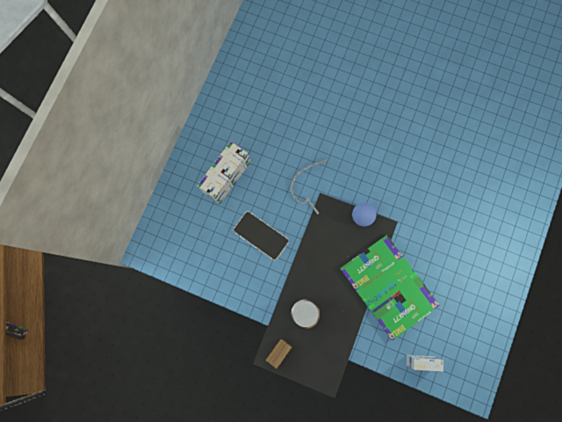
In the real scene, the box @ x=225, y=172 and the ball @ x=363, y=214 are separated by 0.40 metres, point to point.
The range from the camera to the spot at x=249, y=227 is 1.37 metres.
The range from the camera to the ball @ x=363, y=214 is 1.31 metres.
